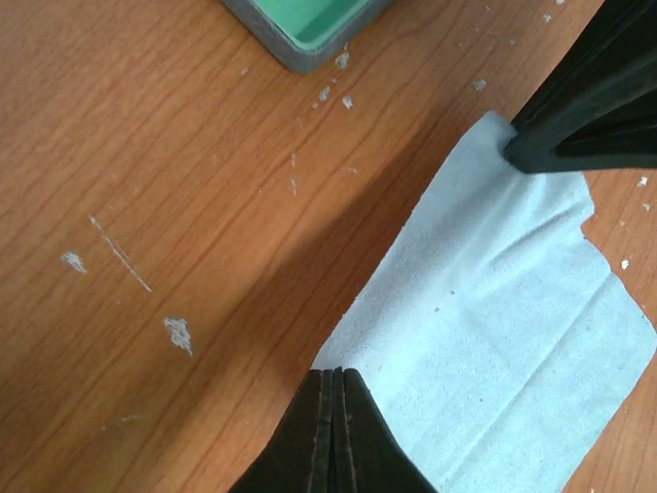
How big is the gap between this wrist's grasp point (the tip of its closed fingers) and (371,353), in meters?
0.04

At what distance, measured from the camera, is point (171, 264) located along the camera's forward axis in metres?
0.13

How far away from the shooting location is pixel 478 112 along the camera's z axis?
0.17 metres

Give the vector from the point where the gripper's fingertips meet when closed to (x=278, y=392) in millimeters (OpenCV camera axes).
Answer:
(-17, 13, 38)

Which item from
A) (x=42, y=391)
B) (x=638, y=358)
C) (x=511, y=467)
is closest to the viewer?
(x=42, y=391)

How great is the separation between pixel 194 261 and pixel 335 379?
0.07 m

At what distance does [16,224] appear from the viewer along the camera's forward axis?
0.12 meters

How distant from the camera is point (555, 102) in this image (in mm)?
123

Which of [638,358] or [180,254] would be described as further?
[638,358]

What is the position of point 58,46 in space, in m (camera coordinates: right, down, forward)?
(-0.085, -0.064, 0.127)

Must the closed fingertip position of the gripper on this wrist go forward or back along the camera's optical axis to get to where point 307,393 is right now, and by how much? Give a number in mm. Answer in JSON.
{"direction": "back", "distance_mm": 17}

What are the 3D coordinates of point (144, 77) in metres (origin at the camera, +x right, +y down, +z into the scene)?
(-0.060, -0.057, 0.132)

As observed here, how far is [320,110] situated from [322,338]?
82 millimetres

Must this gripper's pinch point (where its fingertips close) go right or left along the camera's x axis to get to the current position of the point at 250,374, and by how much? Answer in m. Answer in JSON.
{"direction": "left", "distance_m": 0.026}

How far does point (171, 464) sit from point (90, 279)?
0.06m

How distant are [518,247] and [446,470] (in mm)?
88

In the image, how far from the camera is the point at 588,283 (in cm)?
16.9

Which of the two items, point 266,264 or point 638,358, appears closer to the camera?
point 266,264

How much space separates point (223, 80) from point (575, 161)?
124 millimetres

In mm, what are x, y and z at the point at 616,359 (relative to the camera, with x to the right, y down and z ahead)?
(124, 48, 169)

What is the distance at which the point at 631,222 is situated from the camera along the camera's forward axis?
17.9cm

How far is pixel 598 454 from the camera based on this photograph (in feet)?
0.53

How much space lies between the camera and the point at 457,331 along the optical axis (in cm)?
15.0

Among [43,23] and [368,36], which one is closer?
[43,23]

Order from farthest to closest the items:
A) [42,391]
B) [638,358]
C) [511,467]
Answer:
[638,358]
[511,467]
[42,391]

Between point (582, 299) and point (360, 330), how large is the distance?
102 millimetres

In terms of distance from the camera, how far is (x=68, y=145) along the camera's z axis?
0.408 feet
